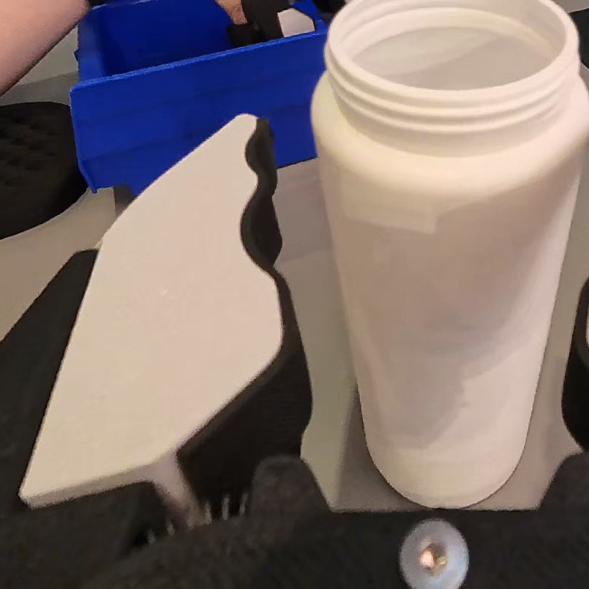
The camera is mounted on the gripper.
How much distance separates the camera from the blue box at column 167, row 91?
32.9 centimeters

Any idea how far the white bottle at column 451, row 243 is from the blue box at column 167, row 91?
24.3 centimeters

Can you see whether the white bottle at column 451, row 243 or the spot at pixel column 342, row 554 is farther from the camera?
The white bottle at column 451, row 243

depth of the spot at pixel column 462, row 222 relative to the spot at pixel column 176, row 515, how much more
5.2 centimeters

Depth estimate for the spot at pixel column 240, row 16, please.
36.7 centimeters

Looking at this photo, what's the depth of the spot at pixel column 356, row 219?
14.3 centimeters

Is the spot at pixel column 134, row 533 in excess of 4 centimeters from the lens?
Yes

